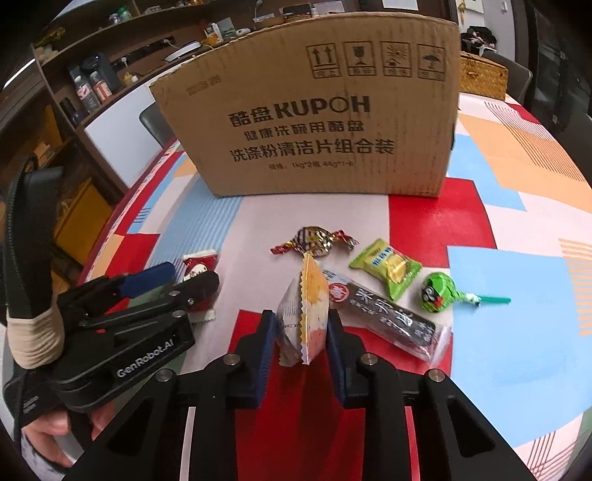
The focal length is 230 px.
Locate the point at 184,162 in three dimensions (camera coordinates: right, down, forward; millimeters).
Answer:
(-195, -158, 330)

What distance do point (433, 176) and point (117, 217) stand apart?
1.480ft

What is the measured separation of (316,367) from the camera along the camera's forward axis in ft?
0.414

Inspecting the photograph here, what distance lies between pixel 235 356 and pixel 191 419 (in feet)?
0.353

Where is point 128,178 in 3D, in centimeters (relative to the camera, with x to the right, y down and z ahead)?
(-73.9, -33.2, 74.3)

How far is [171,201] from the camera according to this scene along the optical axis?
0.271 meters

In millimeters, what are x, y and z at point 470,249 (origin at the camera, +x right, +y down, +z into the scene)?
(129, -4, 138)

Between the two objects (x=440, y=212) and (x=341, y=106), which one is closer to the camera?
(x=341, y=106)

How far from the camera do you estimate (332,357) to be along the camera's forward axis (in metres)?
0.088

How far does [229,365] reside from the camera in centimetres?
7.2

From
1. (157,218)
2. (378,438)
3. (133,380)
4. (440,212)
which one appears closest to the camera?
(378,438)

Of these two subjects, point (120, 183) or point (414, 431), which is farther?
point (120, 183)

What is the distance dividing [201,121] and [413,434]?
26.1 cm

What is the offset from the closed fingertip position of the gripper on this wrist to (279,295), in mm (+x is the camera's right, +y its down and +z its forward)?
(-16, -8, 29)

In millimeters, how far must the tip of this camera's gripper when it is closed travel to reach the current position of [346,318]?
31

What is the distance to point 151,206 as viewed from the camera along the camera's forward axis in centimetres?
28.2

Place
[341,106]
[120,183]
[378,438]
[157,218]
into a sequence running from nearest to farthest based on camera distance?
[378,438]
[341,106]
[157,218]
[120,183]

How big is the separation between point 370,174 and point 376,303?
3.98 inches

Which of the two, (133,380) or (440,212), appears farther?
(440,212)

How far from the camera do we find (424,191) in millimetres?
164

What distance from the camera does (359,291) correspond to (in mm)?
132

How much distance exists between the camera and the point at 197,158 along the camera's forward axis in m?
0.187

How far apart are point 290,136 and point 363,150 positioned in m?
0.054

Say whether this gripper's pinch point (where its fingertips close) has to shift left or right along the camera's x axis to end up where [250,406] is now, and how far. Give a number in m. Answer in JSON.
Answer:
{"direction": "left", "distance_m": 0.017}

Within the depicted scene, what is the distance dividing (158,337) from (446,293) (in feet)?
0.490

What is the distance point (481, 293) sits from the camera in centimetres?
11.8

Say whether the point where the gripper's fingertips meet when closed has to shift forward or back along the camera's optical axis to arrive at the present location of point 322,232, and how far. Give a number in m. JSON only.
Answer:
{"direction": "forward", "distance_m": 0.029}
